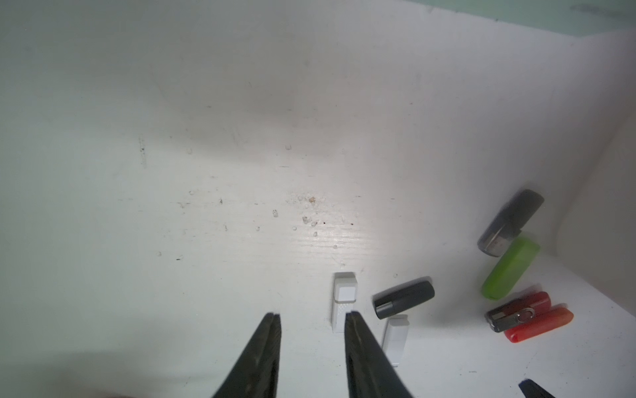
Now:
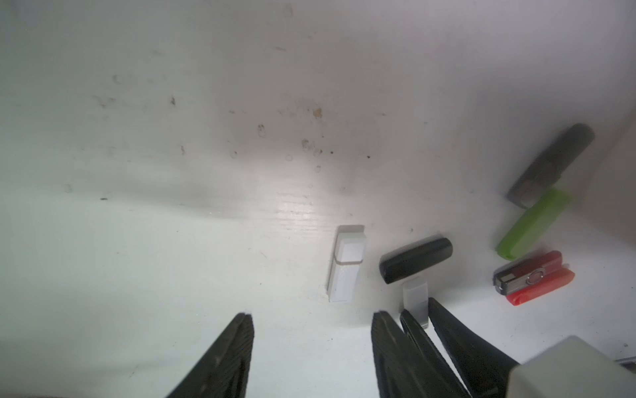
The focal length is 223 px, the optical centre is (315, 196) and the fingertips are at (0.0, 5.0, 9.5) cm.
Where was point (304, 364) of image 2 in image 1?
[318, 386]
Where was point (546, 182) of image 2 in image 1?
[508, 235]
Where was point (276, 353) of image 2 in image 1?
[294, 375]
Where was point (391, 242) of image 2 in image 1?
[379, 285]
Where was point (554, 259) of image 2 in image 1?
[542, 300]
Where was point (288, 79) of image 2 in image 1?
[291, 182]
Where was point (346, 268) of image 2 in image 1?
[343, 306]
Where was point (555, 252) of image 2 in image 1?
[542, 293]
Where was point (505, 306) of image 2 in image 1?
[507, 343]
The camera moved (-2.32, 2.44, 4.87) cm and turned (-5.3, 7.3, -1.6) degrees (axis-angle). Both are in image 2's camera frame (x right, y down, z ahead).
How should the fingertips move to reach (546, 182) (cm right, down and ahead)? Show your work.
In image 1: (508, 235)
Lens distortion: small
With the camera's turn undone = (508, 235) rotated by (5.3, -7.3, 1.6) degrees = (460, 216)
Disparity in x = 460 - 546 = -86 px
Pixels from centre = 460 - 315 = 145 px
Depth = (focal length · move right - pixels from centre · move ahead) / disparity = (223 · (-2.32) - 145 · 4.87) / (-86) = (-517.36 - 706.15) / (-86) = -1223.51 / (-86) = 14.2 cm
Right of the camera = (x - centre x) · depth / focal length = (546 - 315) · 14.2 / 223 = 14.7 cm
Down from the camera = (y - centre y) · depth / focal length = (182 - 196) · 14.2 / 223 = -0.9 cm
Offset = (right, down, depth) - fingertips = (14.7, -0.9, 14.2) - (0.0, 5.0, 9.5) = (14.7, -5.9, 4.7) cm
Between the fingers? no
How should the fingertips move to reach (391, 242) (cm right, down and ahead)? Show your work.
In image 1: (379, 285)
Lens distortion: small
With the camera's turn undone = (379, 285) rotated by (5.3, -7.3, 1.6) degrees = (346, 261)
Disparity in x = 346 - 391 = -45 px
Pixels from centre = 346 - 315 = 31 px
Depth = (focal length · move right - pixels from centre · move ahead) / disparity = (223 · (-2.32) - 31 · 4.87) / (-45) = (-517.36 - 150.97) / (-45) = -668.33 / (-45) = 14.9 cm
Right of the camera ≈ 5.0 cm
Down from the camera ≈ 2.9 cm
Offset = (right, down, depth) - fingertips = (5.0, 2.9, 14.9) - (0.0, 5.0, 9.5) = (5.0, -2.1, 5.4) cm
Between the fingers? no
